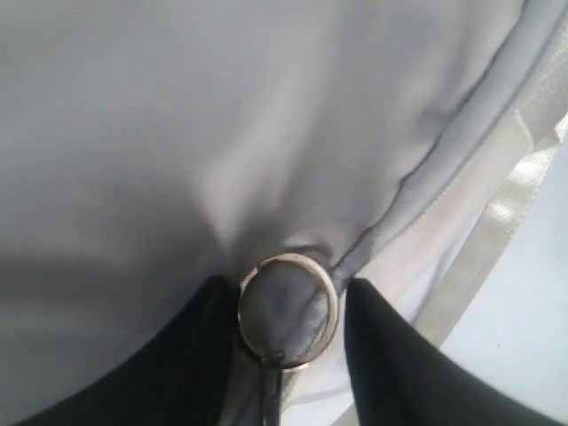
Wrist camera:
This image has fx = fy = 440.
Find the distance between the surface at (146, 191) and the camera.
~11.2 cm

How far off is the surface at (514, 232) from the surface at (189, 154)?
~20.8 cm

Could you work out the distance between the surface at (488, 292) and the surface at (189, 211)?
~20.5 cm

